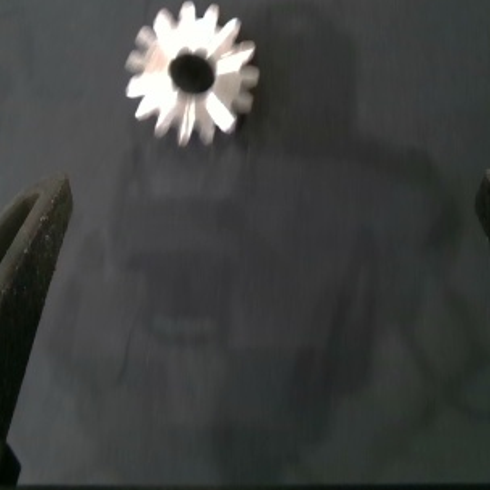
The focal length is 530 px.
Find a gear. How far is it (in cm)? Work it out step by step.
Location: (192, 81)
Edge pixels: (129, 57), (250, 87)
Size in the image = sqrt((250 - 129)**2 + (87 - 57)**2) = 125 px
True size ~ 4.1 cm
Depth = focal length * true size / size in the image = 530 * 4.1 / 125 = 17.4 cm
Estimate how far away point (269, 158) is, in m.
0.197
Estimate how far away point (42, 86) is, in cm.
19.7
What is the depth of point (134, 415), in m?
0.233
